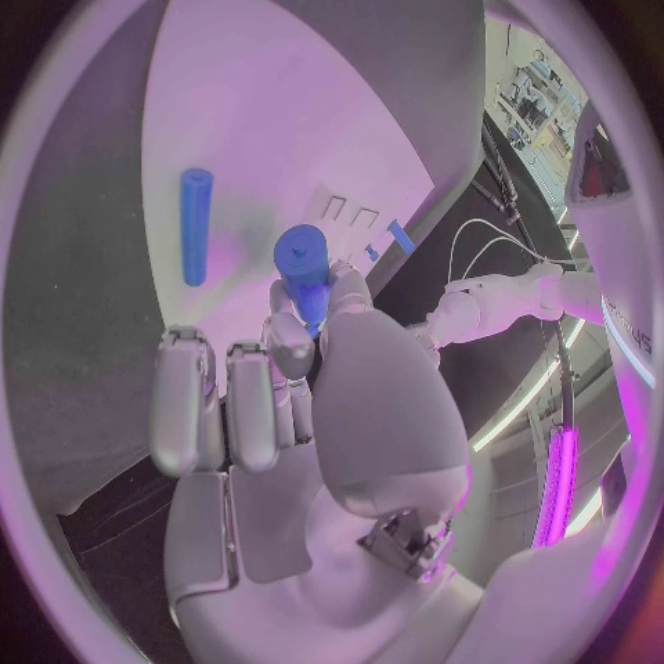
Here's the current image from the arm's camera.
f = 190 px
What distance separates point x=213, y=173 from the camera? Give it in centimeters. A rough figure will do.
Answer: Looks like 7 cm.
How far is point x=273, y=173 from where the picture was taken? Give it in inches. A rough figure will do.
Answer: Point x=273, y=173 sits about 4 in away.
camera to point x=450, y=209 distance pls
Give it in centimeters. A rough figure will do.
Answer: Maybe 56 cm.
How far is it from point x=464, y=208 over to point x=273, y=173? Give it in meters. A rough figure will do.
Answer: I'd say 0.77 m.
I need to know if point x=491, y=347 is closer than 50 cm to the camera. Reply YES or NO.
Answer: NO.
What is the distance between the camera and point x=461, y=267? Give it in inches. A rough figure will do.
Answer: Around 24 in.
